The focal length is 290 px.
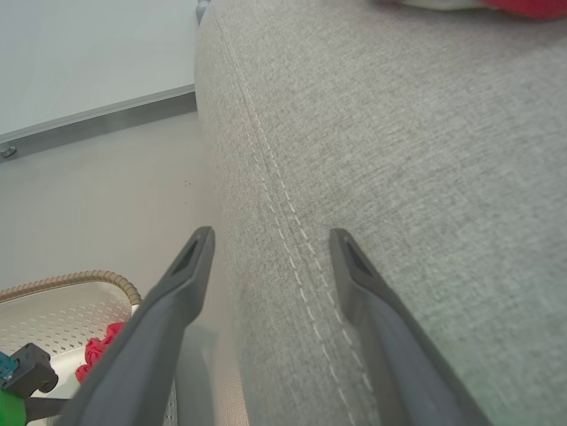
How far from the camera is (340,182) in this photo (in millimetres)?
111

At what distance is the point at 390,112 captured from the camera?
11.6 centimetres

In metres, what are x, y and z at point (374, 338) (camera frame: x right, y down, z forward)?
(0.022, 0.030, 0.071)

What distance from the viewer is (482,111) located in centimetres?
10.5

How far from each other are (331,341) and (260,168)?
3.17 inches

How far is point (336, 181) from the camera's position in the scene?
112mm

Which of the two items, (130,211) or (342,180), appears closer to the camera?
(342,180)

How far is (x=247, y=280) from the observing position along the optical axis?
130 millimetres

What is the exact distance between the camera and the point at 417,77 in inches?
4.79

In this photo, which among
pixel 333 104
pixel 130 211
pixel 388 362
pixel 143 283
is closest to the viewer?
pixel 388 362

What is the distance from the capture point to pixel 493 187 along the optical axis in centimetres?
9.0

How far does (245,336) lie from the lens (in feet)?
0.423

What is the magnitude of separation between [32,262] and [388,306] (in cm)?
64.7

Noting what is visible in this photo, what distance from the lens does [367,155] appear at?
0.111m

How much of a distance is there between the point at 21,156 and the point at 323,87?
881mm

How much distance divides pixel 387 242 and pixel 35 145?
0.926m

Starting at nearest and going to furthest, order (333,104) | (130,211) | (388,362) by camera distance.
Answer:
(388,362) < (333,104) < (130,211)

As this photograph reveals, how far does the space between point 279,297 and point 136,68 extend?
2.295ft

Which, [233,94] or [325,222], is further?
[233,94]

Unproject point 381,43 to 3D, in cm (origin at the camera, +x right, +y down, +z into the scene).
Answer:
(4.7, -8.1, 14.0)

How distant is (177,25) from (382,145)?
0.656 meters

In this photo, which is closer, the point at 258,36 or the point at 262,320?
the point at 262,320

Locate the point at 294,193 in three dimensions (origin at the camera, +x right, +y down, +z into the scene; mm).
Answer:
(4, -8, 120)
